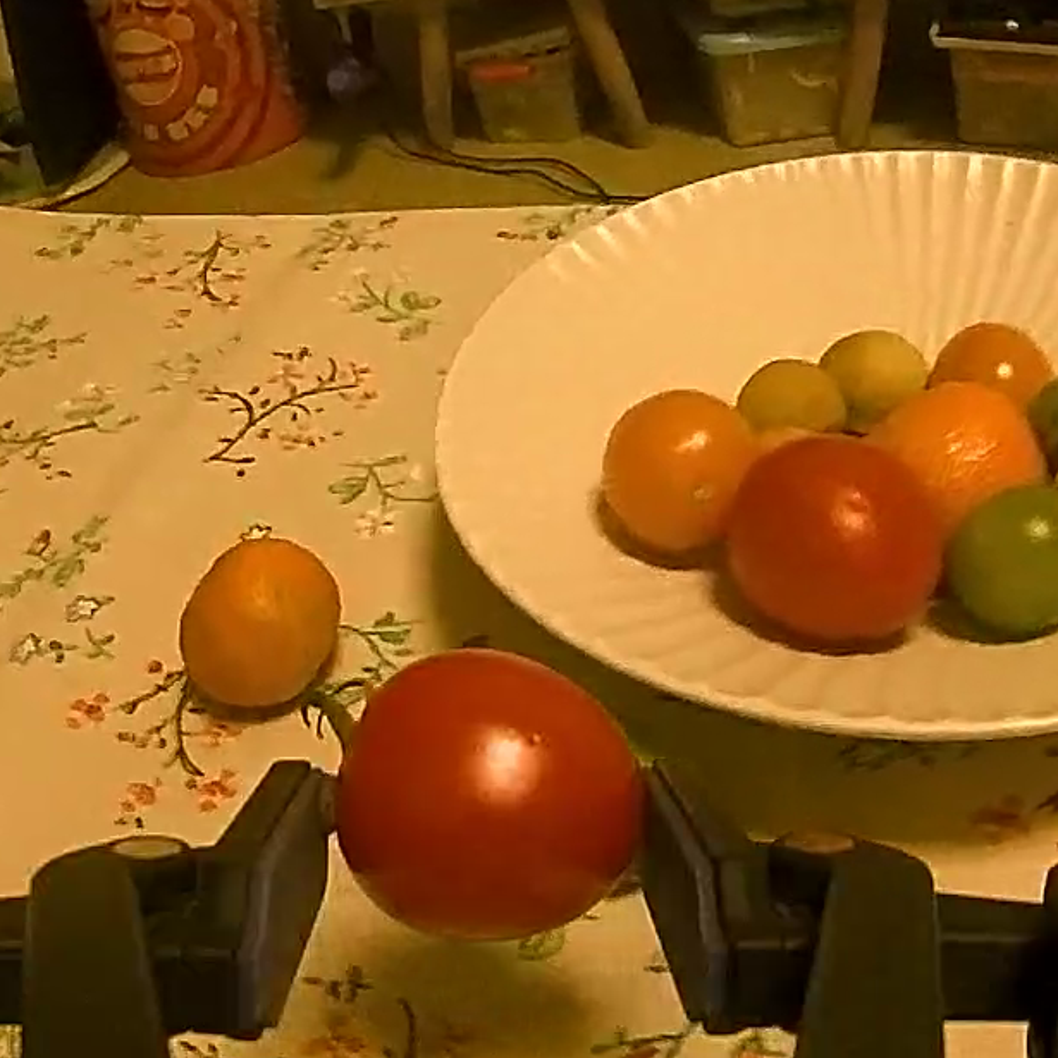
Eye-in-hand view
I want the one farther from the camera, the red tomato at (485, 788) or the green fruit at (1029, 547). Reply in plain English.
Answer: Of the red tomato at (485, 788) and the green fruit at (1029, 547), the more distant from the viewpoint is the green fruit.
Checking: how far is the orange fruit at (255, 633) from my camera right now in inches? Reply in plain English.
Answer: From where the picture was taken, the orange fruit at (255, 633) is about 10.4 inches away.
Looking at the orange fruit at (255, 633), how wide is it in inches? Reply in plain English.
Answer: The real-world width of the orange fruit at (255, 633) is close to 1.4 inches.
